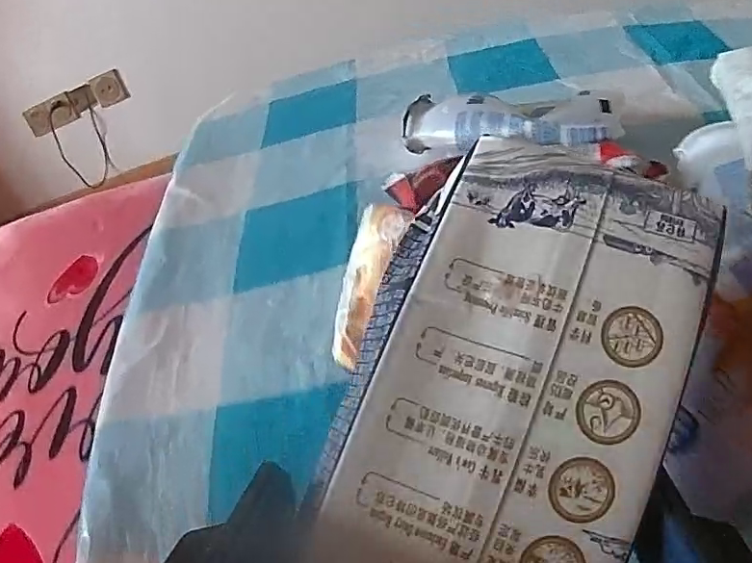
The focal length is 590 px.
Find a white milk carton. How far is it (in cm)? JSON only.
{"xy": [496, 447], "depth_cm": 9.8}
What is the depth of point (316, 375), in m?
0.201
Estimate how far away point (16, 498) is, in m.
0.311
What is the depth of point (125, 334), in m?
0.231
